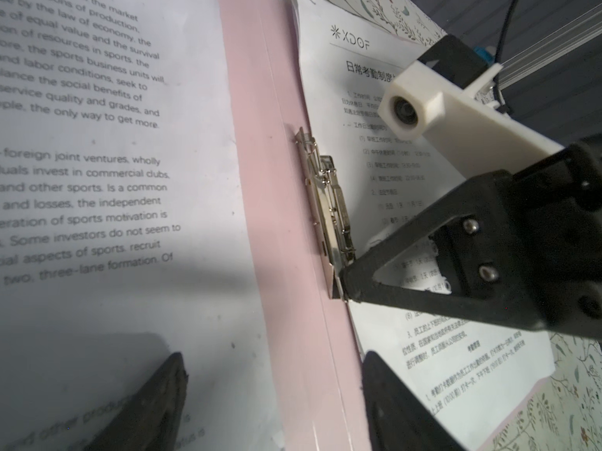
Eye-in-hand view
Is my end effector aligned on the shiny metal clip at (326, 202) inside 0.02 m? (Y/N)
N
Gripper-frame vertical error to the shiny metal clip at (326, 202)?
2.6 cm up
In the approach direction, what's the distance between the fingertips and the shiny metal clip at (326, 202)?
8.0 cm
